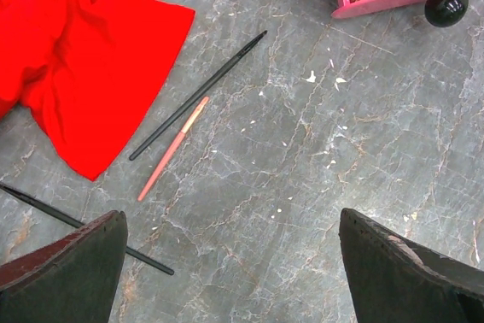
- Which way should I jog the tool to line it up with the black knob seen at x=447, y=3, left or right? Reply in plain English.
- The black knob seen at x=447, y=3 is positioned to the gripper's right.
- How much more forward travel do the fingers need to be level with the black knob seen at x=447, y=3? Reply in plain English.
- Looking down the gripper's axis, the fingertips are behind the black knob seen at x=447, y=3 by 7.8 in.
